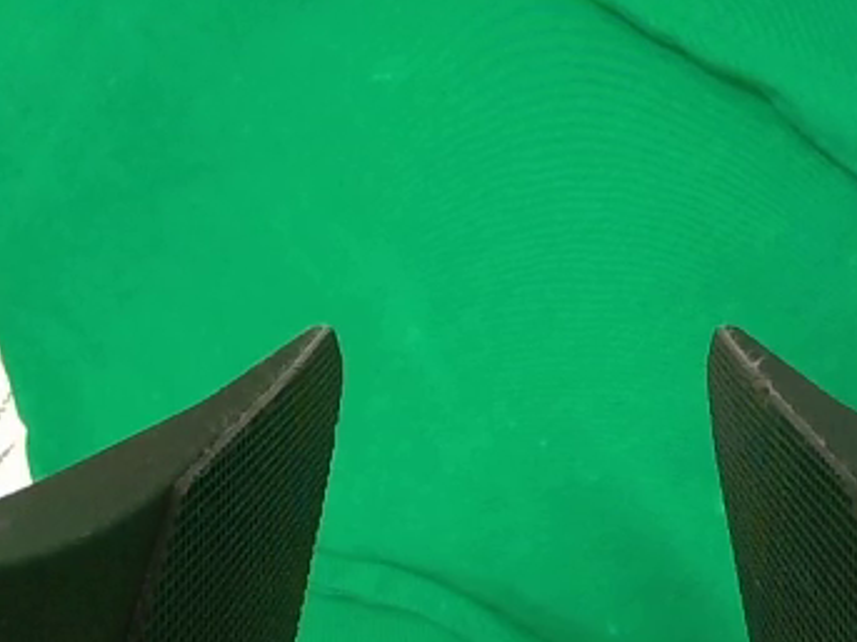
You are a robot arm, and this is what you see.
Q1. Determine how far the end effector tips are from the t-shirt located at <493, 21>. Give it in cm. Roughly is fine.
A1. Around 21 centimetres

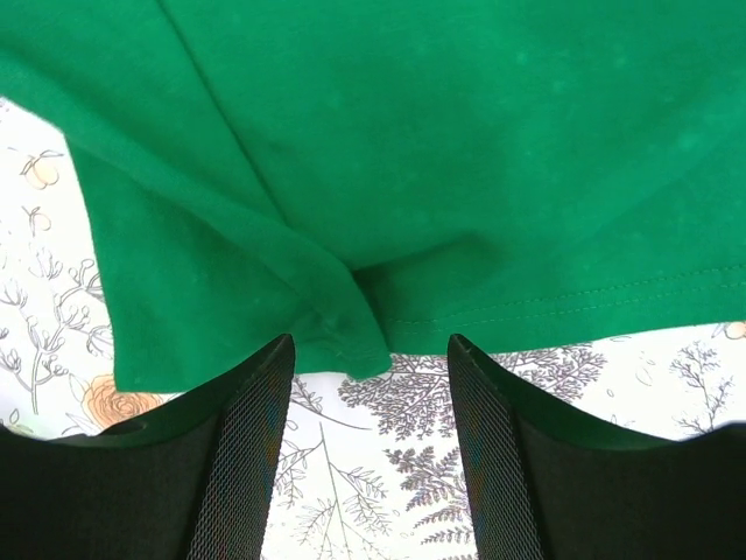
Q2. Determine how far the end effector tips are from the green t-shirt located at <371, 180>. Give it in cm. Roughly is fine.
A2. Around 5 centimetres

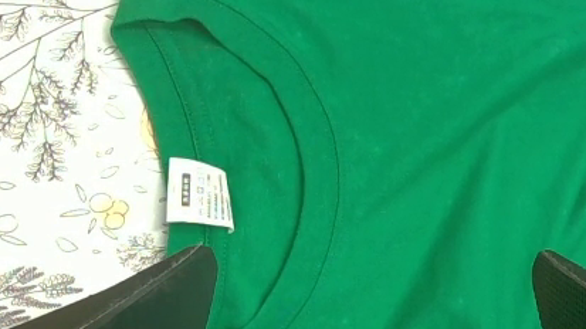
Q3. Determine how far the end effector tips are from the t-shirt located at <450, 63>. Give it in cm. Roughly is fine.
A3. Around 21 centimetres

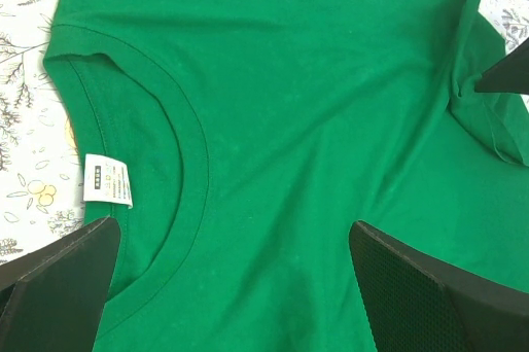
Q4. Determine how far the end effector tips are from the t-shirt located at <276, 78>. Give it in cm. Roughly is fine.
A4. Around 21 centimetres

